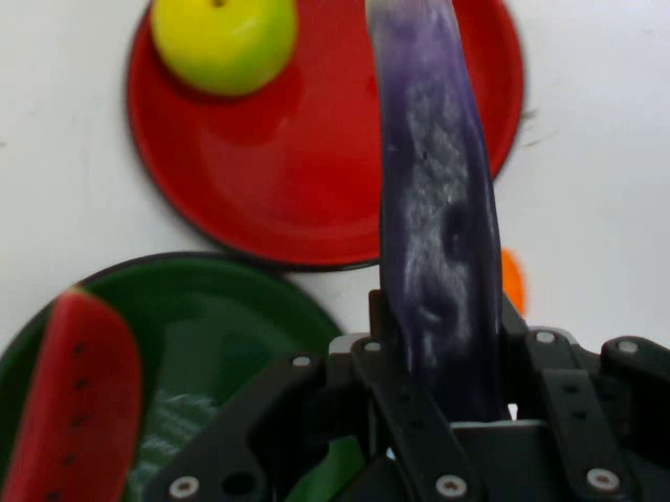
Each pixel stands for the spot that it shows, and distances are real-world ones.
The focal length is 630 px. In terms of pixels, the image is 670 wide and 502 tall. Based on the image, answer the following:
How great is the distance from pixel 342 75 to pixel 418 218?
0.888 feet

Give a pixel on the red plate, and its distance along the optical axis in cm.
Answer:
[283, 179], 39.7 cm

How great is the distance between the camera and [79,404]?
31.1cm

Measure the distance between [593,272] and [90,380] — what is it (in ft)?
0.963

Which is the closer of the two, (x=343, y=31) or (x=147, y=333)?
(x=147, y=333)

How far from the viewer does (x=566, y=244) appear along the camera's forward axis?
395 millimetres

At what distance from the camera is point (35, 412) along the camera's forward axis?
0.964ft

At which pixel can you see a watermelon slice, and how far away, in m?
(72, 407), 0.308 m

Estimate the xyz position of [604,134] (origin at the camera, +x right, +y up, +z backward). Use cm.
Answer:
(17.3, 7.5, -41.1)

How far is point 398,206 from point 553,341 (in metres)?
0.051

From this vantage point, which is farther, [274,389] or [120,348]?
[120,348]

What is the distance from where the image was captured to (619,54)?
0.424 metres

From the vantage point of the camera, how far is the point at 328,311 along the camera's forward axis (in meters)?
0.383

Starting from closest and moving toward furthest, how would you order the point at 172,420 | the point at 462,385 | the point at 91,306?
the point at 462,385
the point at 91,306
the point at 172,420

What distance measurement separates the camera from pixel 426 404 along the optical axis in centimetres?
11.5

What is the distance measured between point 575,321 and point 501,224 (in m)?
0.073

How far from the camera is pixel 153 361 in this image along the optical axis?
36.7 centimetres

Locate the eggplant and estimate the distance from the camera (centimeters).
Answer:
(436, 208), 16.4 centimeters

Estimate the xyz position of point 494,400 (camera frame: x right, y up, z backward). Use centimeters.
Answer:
(4.0, -3.7, -15.8)

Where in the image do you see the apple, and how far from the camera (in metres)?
(221, 41), 0.356 metres

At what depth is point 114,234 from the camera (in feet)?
1.280

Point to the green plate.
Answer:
(240,324)
